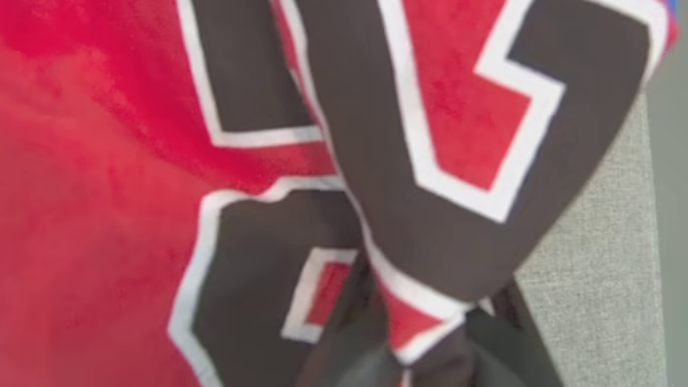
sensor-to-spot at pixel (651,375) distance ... 24.8 cm.
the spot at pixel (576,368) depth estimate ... 23.7 cm.
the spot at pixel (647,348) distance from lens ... 24.8 cm.
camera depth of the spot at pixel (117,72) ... 14.7 cm.
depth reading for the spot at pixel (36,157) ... 14.2 cm.
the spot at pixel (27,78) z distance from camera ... 14.8 cm.
